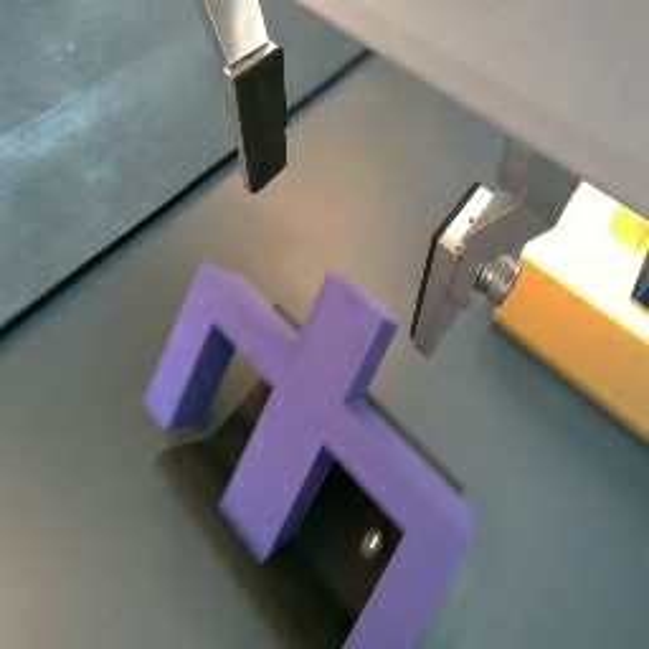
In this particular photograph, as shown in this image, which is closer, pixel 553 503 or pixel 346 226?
pixel 553 503

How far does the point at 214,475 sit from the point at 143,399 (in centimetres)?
7.4

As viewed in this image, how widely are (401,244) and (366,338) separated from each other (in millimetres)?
165

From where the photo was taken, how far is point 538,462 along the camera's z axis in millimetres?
237

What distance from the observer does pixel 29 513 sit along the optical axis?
8.48 inches

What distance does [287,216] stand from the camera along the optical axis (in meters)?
0.33

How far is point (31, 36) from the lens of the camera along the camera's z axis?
273 millimetres

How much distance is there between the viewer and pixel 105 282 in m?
0.29

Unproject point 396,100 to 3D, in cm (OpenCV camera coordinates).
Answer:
(8.3, -17.5, 41.0)

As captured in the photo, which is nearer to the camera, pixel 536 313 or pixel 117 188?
pixel 536 313

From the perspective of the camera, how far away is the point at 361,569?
0.660ft

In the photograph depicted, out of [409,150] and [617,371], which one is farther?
[409,150]

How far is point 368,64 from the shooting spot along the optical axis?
441 millimetres

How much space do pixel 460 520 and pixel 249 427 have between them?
0.413 feet

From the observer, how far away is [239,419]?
0.23 meters

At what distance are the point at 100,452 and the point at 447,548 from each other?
0.20 metres

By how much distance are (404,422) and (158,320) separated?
17.5 cm

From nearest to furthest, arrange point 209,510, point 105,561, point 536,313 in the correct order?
point 209,510 < point 105,561 < point 536,313

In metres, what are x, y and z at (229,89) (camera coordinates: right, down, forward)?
(-0.033, -0.066, 0.148)

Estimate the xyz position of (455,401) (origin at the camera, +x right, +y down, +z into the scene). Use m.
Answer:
(0.089, 0.038, 0.254)

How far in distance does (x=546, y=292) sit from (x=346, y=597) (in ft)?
0.58

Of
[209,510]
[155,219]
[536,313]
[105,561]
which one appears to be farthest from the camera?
[155,219]

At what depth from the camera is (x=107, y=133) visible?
0.970 ft
